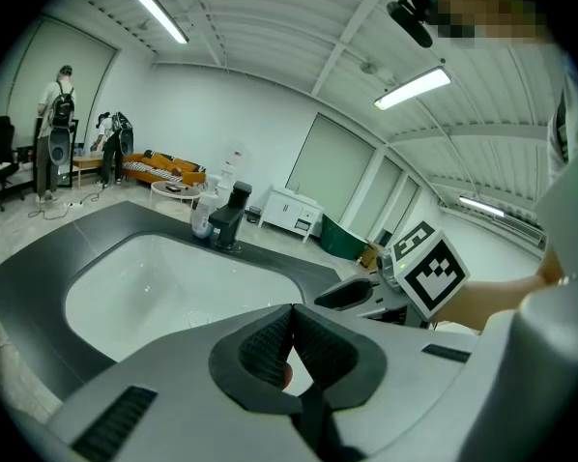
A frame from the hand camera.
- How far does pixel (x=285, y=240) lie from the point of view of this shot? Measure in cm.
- Somewhere near 279.8 cm.
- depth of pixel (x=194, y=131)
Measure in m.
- It's roughly 2.438 m from the lens.
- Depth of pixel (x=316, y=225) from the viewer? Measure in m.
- Roughly 3.320 m.
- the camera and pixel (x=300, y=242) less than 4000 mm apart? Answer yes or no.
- yes
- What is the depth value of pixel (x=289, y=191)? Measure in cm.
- 281.2 cm or so.
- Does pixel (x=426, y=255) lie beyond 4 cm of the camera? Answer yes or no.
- yes
